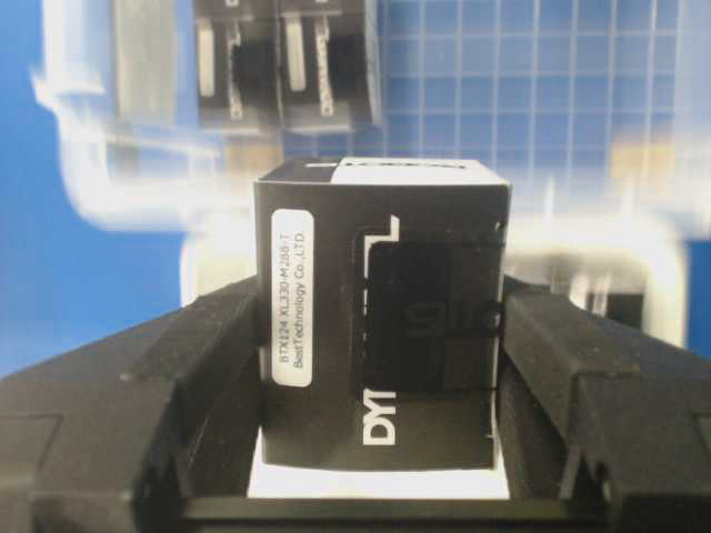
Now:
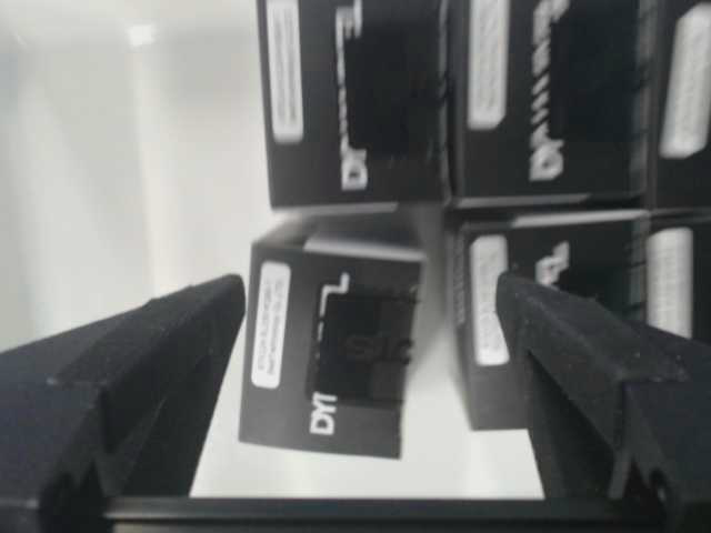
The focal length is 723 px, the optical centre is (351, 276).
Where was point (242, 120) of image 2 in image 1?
hidden
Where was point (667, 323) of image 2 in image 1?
hidden
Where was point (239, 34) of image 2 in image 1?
hidden
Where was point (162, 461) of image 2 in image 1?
on the gripper
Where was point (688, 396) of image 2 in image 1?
on the gripper
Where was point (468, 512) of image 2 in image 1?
on the gripper
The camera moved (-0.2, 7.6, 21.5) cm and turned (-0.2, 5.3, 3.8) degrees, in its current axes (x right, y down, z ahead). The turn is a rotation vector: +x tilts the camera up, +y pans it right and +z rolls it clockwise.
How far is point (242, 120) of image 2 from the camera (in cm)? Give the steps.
Same point in image 1: hidden, so can't triangulate
Estimated depth ≈ 24.5 cm
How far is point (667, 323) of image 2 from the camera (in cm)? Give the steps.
Same point in image 1: hidden, so can't triangulate
Estimated depth ≈ 19.5 cm
